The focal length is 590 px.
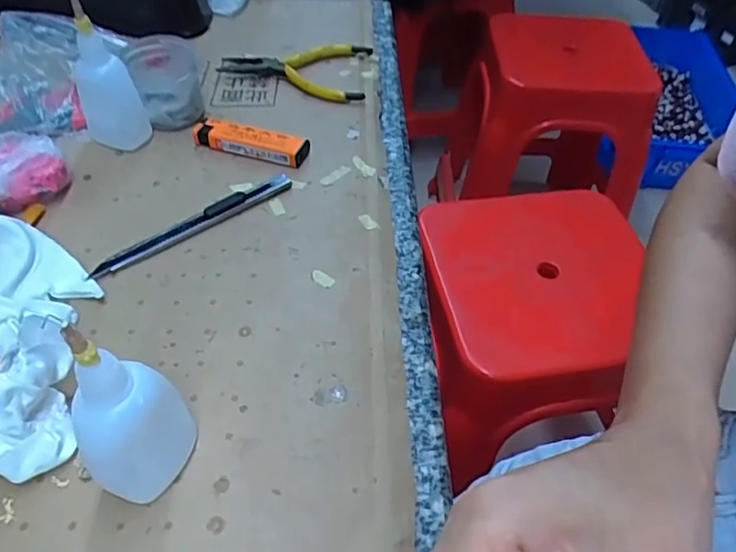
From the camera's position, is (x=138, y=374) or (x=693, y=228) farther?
(x=693, y=228)

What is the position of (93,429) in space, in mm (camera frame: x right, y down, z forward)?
(-102, 57, 221)

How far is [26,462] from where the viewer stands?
25.4 centimetres

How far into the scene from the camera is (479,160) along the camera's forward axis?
3.595 feet

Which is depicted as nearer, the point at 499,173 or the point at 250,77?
the point at 250,77

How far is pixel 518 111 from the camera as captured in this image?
40.52 inches

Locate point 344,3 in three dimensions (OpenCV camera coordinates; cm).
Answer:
(-2.5, -29.4, 64.1)

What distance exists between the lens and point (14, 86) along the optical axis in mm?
446

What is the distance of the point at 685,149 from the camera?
61.45 inches

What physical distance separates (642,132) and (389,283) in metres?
0.882

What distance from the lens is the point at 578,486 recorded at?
0.185 metres

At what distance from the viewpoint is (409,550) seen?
24.7 cm

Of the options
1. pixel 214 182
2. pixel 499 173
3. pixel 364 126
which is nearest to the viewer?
pixel 214 182

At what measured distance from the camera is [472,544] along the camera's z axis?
17.3cm

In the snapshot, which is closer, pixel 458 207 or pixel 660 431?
pixel 660 431

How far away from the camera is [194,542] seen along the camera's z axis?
24.5cm

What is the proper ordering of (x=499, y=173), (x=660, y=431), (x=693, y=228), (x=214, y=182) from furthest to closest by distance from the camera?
(x=499, y=173), (x=214, y=182), (x=693, y=228), (x=660, y=431)

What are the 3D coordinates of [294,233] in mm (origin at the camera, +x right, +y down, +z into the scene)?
(-46, -26, 367)

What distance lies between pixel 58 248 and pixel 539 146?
133.7 cm

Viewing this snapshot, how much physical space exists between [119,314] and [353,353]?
0.427 feet

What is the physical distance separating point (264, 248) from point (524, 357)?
0.368 metres

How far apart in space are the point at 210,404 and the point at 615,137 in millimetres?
973

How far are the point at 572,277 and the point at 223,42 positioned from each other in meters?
0.464
